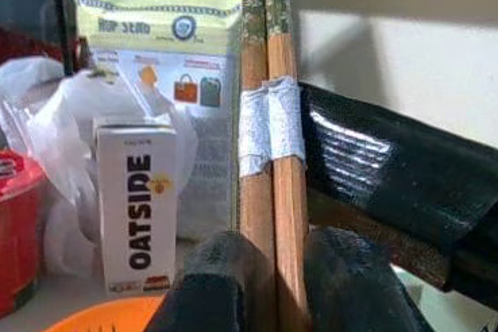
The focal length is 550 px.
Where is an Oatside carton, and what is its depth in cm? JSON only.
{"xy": [135, 204], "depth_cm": 33.3}
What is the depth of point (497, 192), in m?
0.12
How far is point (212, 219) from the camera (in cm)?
41.2
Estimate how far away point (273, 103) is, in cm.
12.3
